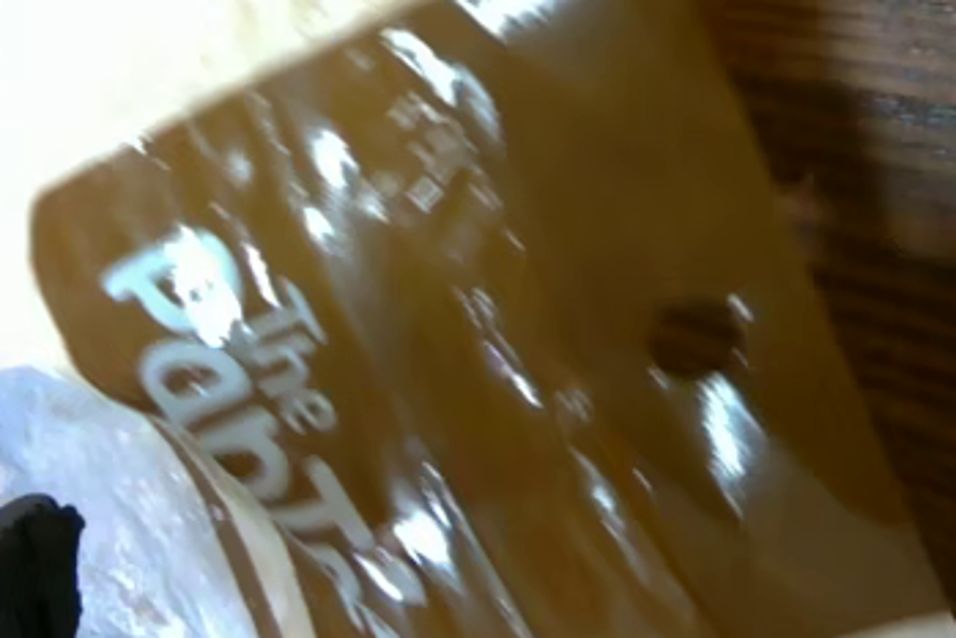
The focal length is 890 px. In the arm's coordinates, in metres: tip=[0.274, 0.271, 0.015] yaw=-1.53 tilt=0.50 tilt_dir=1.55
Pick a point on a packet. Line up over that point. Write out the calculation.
Packet: pixel (365, 201)
Going straight down, the gripper lands at: (595, 476)
Gap right in the image: about -0.031 m
Gap up in the image: about 0.029 m
Image right, in the arm's axes = (cos(yaw), sin(yaw)) = (cos(-1.53), sin(-1.53)) = (0.041, -0.999)
Image up, in the arm's axes = (-sin(yaw), cos(yaw)) = (0.999, 0.041)
Move = gap right * image right + gap up * image up = -0.031 * (0.041, -0.999) + 0.029 * (0.999, 0.041) = (0.028, 0.032) m
Target = tip + move = (0.274, 0.271) + (0.028, 0.032) = (0.302, 0.303) m
Length of the move = sqrt(0.028^2 + 0.032^2) = 0.043 m
Lined up before the move (within 0.02 m)? 0.043 >= 0.02, so no
